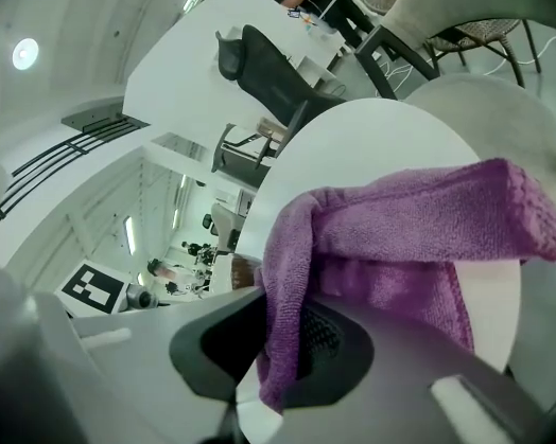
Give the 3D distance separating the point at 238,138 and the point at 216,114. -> roughly 3.9 feet
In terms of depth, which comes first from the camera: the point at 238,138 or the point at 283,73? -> The point at 283,73 is nearer the lens.
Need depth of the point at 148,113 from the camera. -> It's roughly 7.2 feet from the lens.
